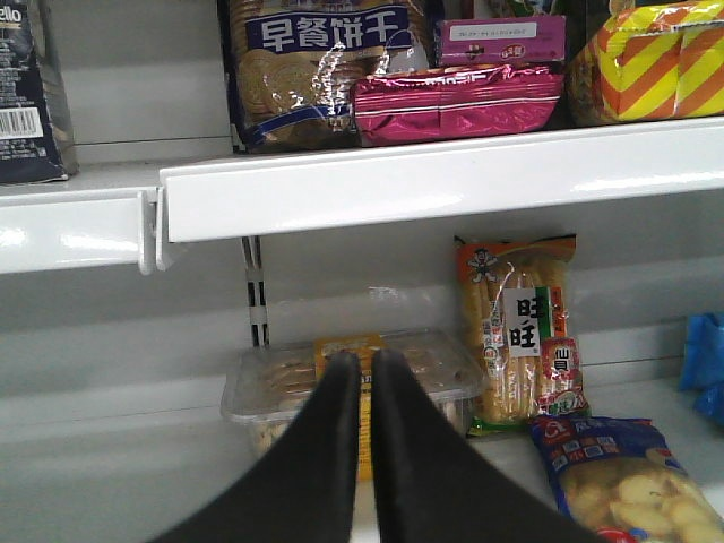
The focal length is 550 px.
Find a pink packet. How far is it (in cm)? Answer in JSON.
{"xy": [468, 101], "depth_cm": 33.1}
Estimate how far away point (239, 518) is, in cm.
6.0
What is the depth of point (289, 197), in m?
0.23
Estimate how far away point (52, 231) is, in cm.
23.9
